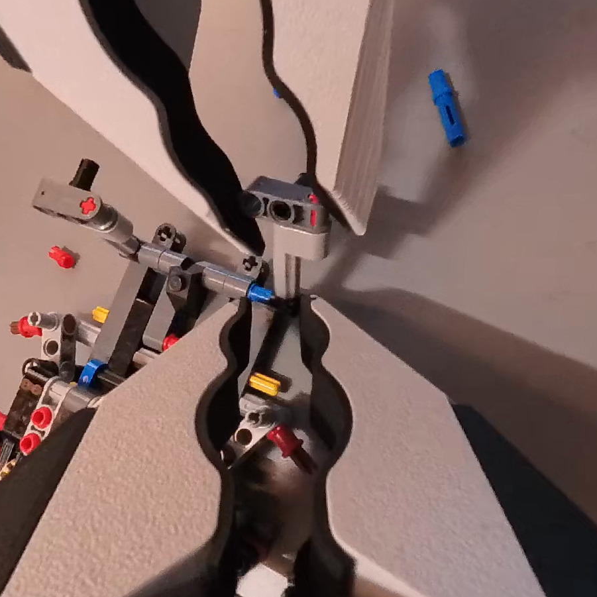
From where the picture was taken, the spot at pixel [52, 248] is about 0.21 m away.
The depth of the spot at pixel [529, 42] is 0.17 m.
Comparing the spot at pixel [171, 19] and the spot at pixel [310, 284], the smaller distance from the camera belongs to the spot at pixel [171, 19].
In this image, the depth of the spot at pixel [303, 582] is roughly 0.14 m.
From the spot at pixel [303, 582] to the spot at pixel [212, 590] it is 0.09 m.
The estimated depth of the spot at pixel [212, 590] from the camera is 0.07 m.
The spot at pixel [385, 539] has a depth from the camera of 0.07 m.
